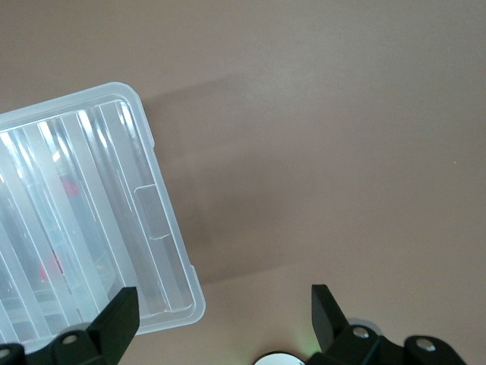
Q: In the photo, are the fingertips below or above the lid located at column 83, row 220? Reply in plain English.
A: In the photo, the fingertips are below the lid located at column 83, row 220.
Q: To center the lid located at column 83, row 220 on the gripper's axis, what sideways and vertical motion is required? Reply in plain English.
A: The gripper should go 261 mm to the left and 41 mm down.
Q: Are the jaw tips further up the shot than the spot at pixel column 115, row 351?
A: Yes.
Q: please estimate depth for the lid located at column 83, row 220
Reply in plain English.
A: That's 498 mm.
